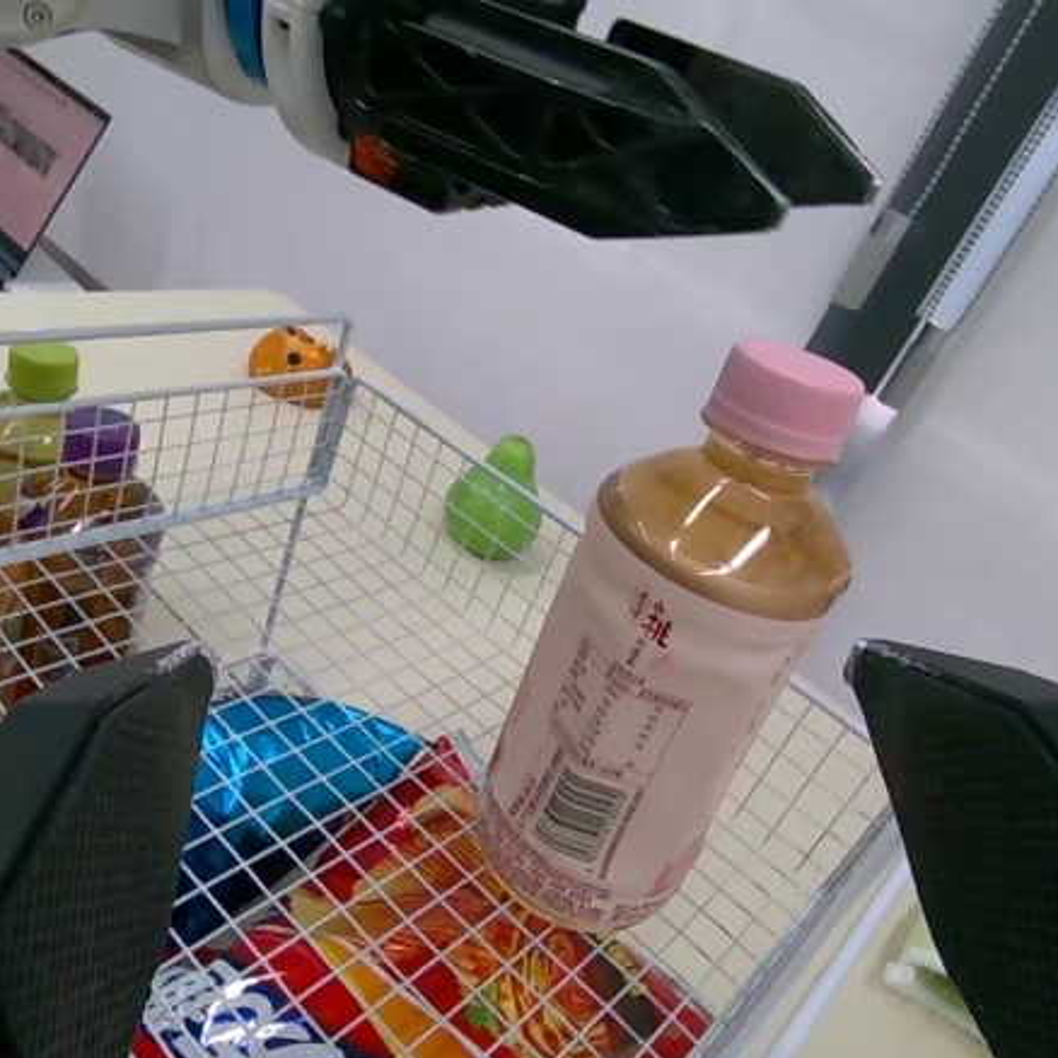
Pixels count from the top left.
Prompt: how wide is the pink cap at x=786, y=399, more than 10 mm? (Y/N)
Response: Y.

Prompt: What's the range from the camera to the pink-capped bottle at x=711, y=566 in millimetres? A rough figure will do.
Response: Approx. 195 mm.

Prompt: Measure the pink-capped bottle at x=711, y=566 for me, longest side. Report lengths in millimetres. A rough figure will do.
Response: Approx. 149 mm.

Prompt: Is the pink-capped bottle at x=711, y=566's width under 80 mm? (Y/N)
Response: Y.

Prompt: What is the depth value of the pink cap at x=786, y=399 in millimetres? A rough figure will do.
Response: Approx. 185 mm.

